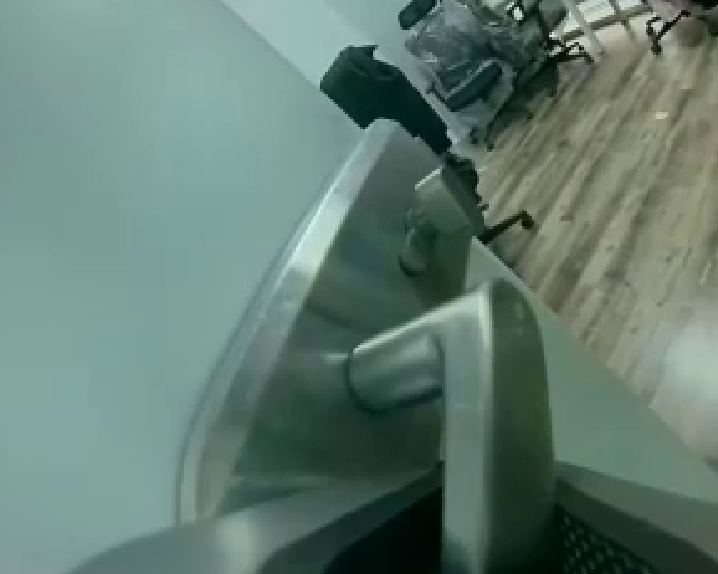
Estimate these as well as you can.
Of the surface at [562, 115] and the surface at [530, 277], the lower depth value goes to the surface at [530, 277].
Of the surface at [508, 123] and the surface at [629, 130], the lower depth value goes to the surface at [629, 130].
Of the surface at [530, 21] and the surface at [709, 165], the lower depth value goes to the surface at [709, 165].
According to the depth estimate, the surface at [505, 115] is 8.2 ft from the camera.
